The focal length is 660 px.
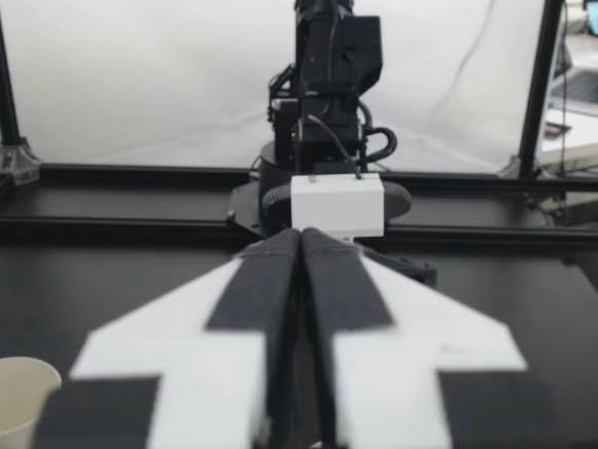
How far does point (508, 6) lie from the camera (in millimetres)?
820

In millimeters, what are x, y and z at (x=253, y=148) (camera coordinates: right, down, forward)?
(-62, -104, 900)

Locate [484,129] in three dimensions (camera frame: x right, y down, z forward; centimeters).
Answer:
(25.1, -12.9, 88.6)

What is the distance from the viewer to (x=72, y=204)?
2.596 ft

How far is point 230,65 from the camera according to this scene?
85.3 cm

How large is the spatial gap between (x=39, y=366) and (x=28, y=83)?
53.4cm

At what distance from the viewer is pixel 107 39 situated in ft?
2.739

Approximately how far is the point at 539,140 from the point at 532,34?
0.462 ft

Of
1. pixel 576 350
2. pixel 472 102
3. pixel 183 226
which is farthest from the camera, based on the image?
pixel 472 102

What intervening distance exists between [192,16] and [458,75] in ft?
1.152

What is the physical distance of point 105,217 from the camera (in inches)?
28.70

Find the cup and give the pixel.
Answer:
[0,405]

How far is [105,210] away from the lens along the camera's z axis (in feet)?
2.546

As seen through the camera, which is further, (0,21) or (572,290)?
(0,21)

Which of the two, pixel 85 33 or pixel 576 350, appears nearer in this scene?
pixel 576 350

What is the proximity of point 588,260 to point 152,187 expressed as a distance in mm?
525

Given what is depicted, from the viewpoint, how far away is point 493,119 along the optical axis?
881 millimetres

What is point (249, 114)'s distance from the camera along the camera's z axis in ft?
2.890
